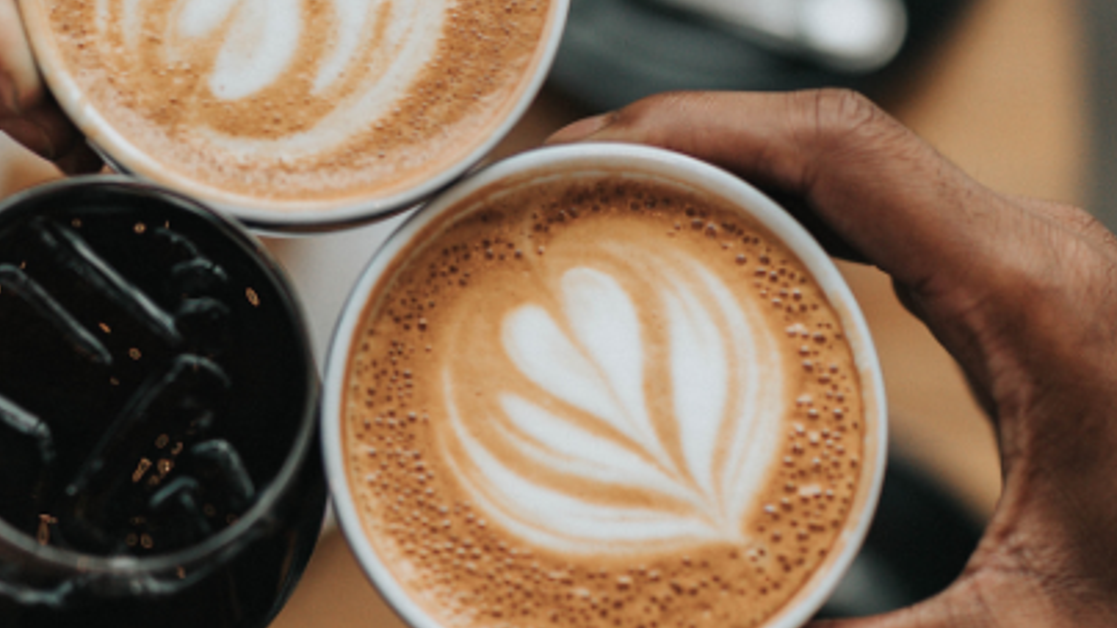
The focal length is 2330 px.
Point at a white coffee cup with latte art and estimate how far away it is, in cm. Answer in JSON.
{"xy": [604, 421], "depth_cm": 42.2}
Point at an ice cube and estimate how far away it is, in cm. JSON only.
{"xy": [139, 452], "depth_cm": 37.2}
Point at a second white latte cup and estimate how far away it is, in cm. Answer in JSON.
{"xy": [604, 172], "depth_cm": 42.4}
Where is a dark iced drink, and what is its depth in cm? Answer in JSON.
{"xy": [76, 449], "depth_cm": 37.2}
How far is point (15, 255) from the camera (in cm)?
37.6
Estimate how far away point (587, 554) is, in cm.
41.9
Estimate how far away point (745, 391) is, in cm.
42.2
